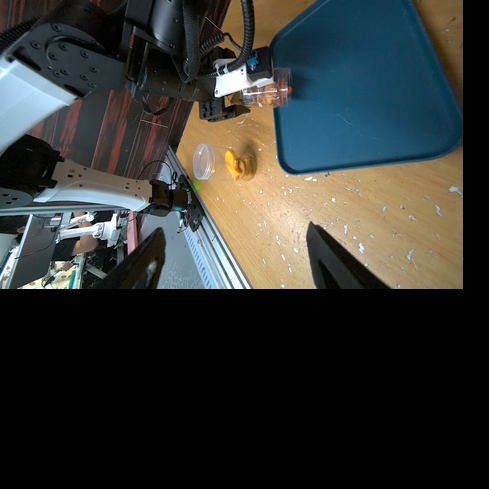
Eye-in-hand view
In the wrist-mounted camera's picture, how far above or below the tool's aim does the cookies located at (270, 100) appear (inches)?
1.1 inches up
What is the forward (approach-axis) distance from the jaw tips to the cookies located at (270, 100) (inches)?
8.0 inches
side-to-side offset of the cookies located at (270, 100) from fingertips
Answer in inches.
2.3 inches right
